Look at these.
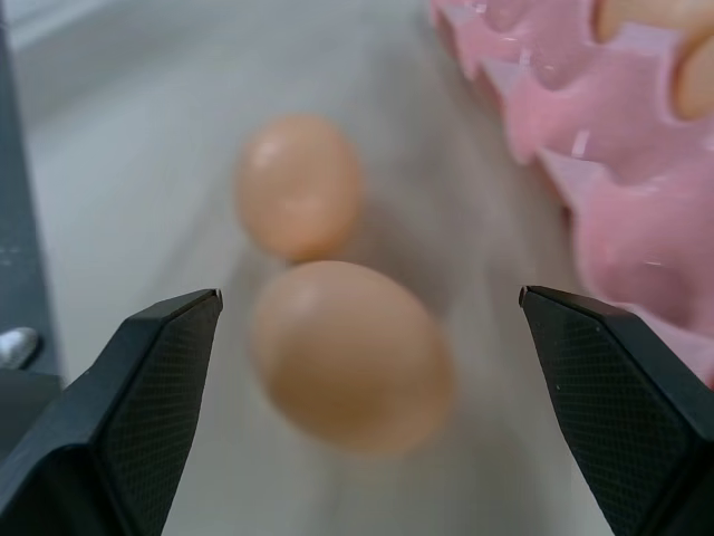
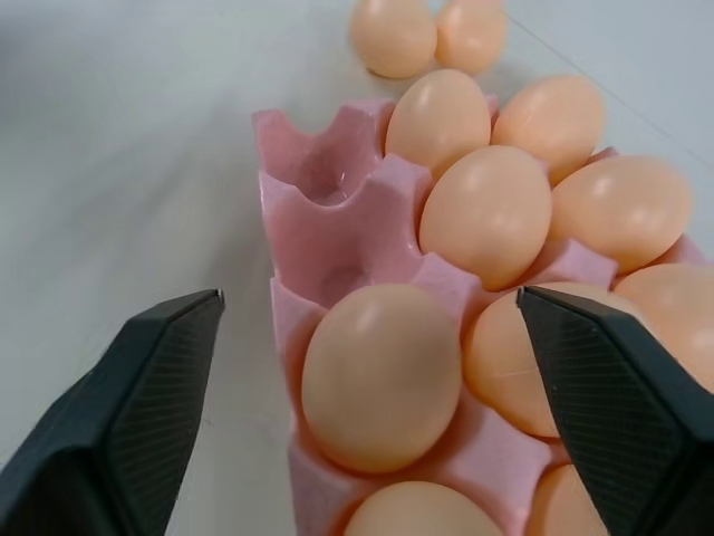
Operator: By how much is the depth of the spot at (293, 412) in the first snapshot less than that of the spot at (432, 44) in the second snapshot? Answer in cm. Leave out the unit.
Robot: 8.9
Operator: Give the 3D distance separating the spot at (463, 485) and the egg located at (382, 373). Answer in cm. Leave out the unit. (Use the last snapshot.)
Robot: 3.2
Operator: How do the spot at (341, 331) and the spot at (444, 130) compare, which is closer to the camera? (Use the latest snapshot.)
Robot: spot at (341, 331)
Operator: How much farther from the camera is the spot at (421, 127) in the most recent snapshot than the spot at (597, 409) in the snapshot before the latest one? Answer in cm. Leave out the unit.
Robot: 7.1
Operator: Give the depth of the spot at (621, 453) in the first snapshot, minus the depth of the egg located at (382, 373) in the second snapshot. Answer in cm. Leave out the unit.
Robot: -2.4
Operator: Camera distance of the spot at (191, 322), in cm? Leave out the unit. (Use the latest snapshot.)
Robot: 8.3
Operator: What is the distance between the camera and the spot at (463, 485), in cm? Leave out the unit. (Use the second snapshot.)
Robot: 9.6
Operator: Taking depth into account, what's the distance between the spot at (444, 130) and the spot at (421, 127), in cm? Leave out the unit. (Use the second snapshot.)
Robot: 0.8
